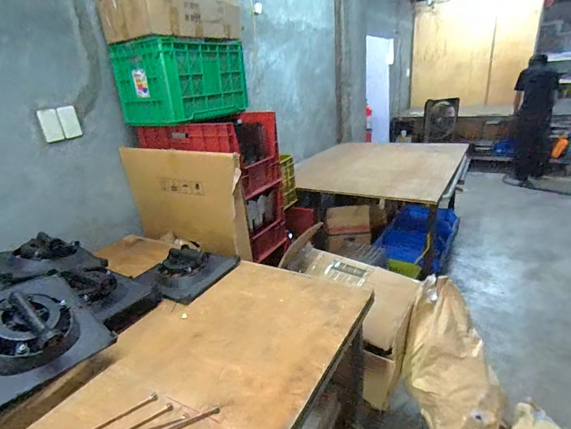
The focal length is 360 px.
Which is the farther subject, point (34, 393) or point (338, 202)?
point (338, 202)

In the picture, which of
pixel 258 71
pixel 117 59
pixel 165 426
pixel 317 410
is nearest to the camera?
pixel 165 426

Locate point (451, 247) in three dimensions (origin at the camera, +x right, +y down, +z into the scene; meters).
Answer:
(1.227, 0.247, 2.664)

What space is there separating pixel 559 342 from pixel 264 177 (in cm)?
175.2

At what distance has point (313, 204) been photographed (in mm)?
2352

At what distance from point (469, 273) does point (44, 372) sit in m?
2.42

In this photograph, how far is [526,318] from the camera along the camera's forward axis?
2.08m

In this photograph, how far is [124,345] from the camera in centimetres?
91.7

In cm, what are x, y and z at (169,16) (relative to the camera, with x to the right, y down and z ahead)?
(-44.4, -76.0, 138.1)

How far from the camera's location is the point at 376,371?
120.1 centimetres

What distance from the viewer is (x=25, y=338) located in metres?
0.74

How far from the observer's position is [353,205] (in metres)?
2.29

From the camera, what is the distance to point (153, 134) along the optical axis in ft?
5.22

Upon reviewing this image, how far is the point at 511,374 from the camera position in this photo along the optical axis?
170.2 cm

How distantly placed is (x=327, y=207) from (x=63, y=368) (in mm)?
1758

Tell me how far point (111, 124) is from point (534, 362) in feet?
7.43

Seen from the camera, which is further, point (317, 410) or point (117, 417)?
point (317, 410)

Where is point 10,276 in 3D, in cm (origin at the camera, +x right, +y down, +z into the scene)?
(-72.6, 16.4, 94.4)

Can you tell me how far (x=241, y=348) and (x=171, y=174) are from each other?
76.6 centimetres

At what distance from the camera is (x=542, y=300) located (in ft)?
7.29

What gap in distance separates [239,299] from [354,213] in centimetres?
134.6

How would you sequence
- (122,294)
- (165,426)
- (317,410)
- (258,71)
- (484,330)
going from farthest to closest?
(258,71), (484,330), (317,410), (122,294), (165,426)

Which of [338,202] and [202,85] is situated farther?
[338,202]
